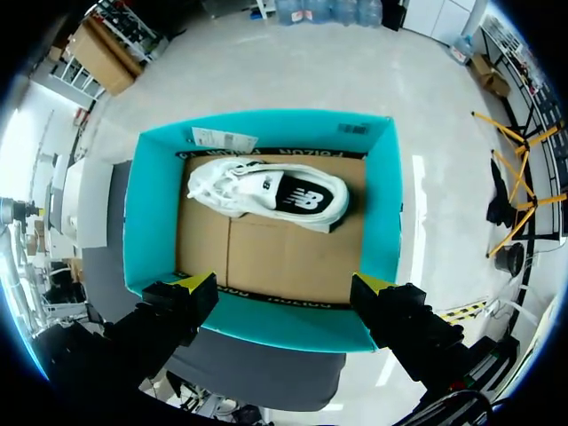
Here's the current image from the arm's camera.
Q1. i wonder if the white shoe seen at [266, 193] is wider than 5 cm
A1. Yes

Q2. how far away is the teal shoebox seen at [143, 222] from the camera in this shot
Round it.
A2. Approximately 28 cm

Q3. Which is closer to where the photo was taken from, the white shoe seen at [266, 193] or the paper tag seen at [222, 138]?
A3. The white shoe

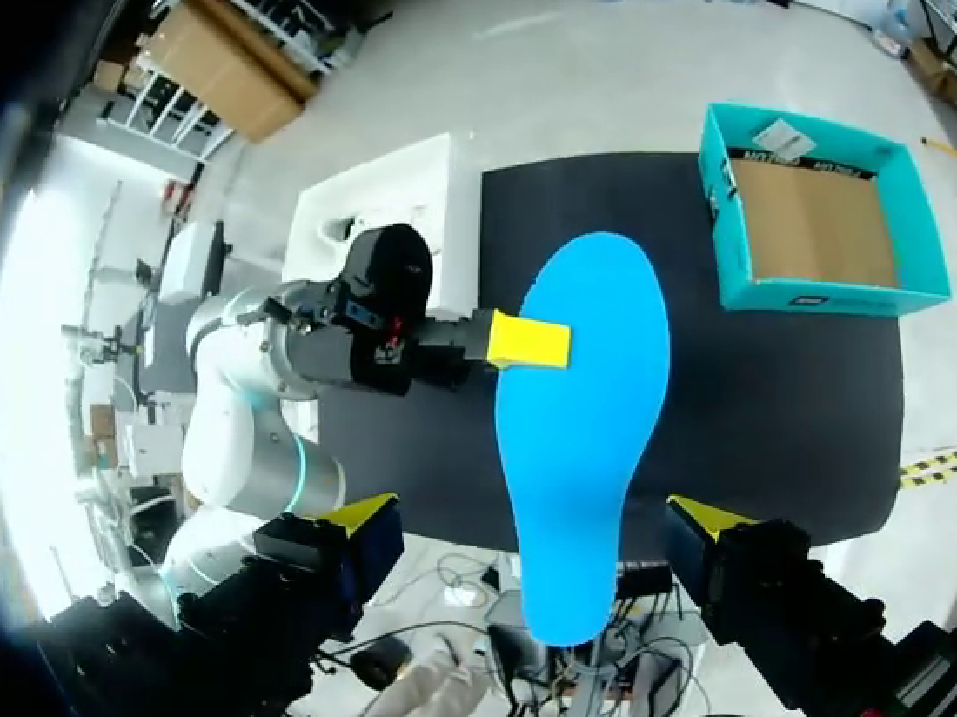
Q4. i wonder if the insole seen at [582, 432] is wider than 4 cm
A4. Yes

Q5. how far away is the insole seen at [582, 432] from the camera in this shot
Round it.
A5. Approximately 18 cm

